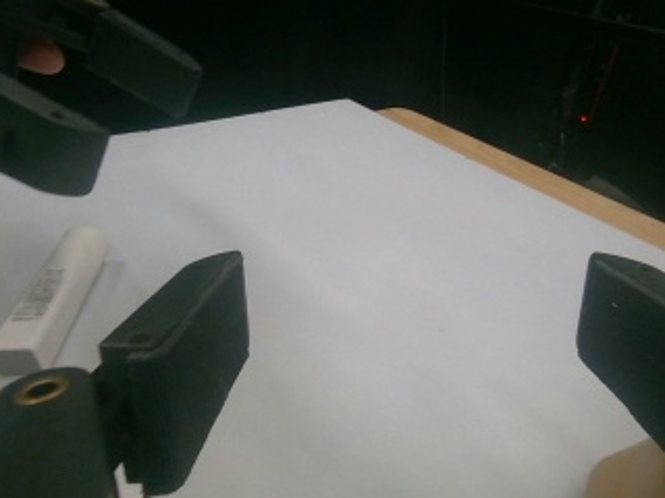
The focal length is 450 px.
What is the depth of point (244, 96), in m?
1.051
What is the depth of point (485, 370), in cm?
23.3
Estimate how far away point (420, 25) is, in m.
1.296
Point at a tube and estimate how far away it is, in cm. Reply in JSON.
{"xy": [50, 301], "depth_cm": 21.3}
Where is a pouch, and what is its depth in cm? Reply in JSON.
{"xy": [639, 469], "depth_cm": 14.3}
